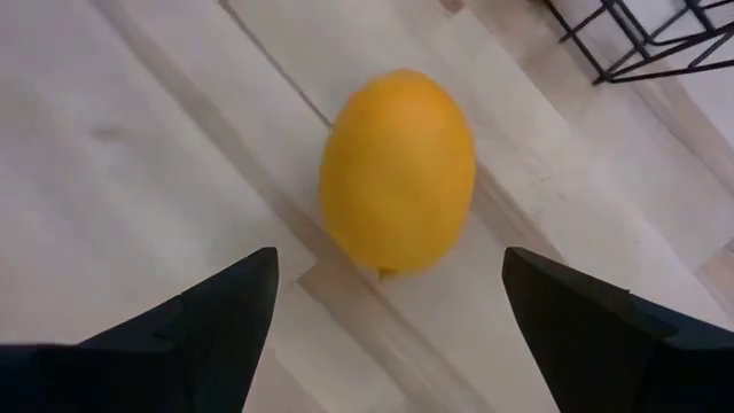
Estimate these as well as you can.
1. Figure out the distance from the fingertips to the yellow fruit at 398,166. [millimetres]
32
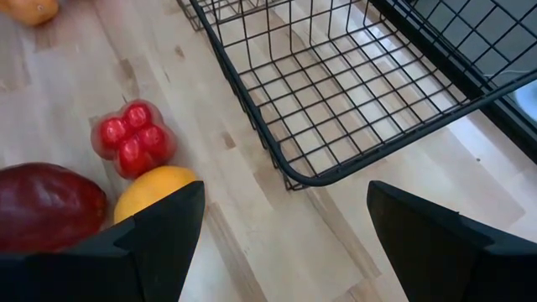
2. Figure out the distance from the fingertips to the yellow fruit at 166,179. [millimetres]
151
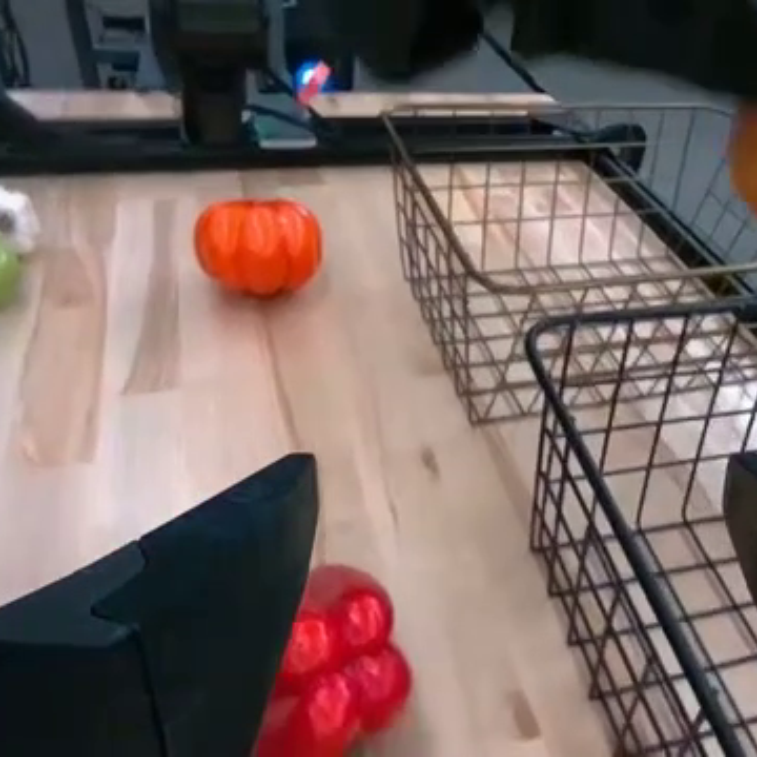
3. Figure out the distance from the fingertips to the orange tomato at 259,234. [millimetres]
374
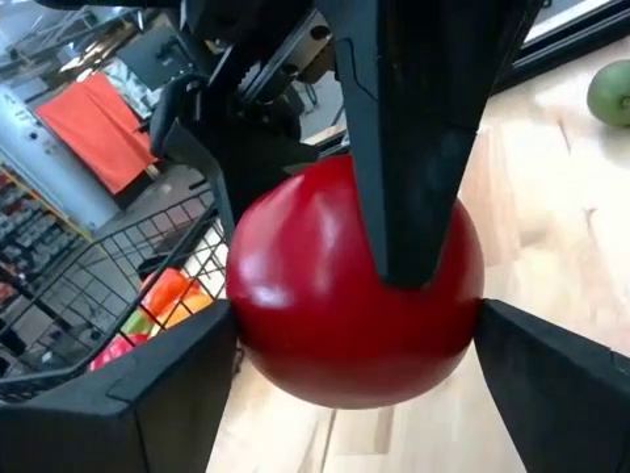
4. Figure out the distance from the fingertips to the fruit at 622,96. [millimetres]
336
